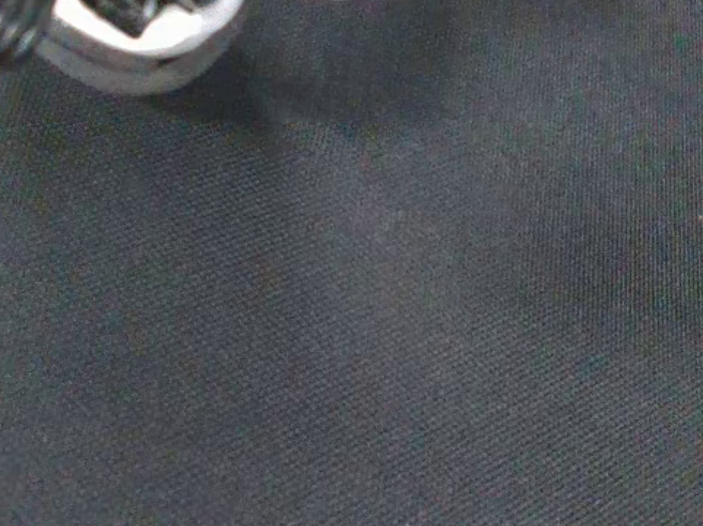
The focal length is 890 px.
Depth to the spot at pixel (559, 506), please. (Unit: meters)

Approximately 0.116 m.

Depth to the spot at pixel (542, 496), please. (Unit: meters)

Approximately 0.116 m.

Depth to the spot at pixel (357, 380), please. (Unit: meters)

Approximately 0.116 m.

